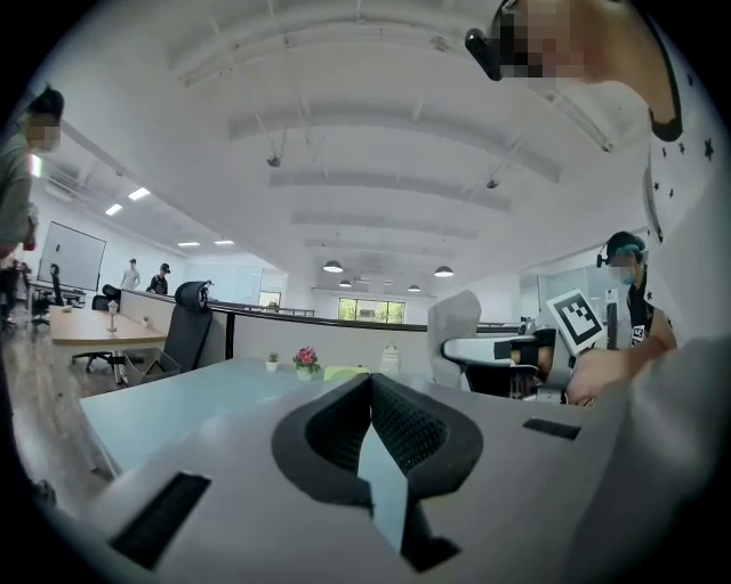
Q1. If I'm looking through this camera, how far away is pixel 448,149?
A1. 7.1 ft.

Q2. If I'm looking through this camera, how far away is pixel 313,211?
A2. 13.9 ft.

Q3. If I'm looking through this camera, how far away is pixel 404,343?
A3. 2.8 ft.

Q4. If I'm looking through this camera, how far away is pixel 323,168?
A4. 9.4 ft.

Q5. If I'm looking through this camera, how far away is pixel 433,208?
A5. 12.1 ft.

